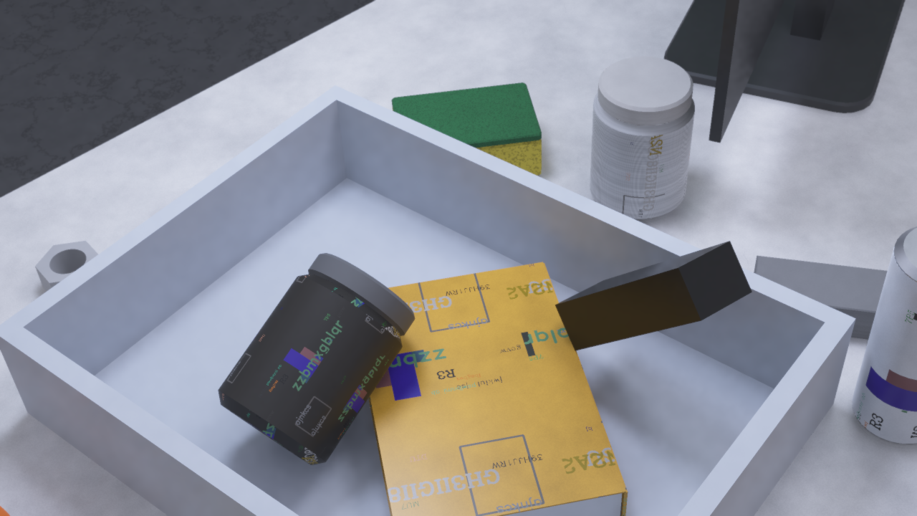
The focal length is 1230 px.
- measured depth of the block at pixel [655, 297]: 66.6 cm.
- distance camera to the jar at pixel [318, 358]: 68.0 cm.
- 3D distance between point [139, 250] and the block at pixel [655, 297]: 32.7 cm.
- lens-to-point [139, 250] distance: 77.3 cm.
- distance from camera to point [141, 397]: 77.2 cm.
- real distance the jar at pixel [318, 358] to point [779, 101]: 48.0 cm.
